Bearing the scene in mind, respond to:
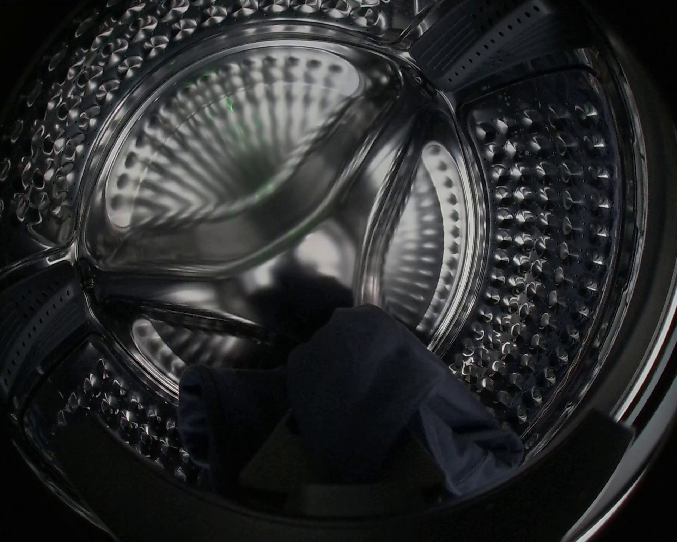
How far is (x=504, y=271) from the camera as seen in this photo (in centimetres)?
20.0

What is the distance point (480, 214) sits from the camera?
0.21 metres

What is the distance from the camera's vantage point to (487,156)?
0.561 feet

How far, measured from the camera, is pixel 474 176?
19.7cm

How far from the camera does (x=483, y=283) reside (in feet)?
0.76

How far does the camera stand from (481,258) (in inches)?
9.01

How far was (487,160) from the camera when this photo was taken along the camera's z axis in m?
0.17

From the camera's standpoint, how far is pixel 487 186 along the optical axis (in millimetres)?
192

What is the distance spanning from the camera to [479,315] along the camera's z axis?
9.01 inches
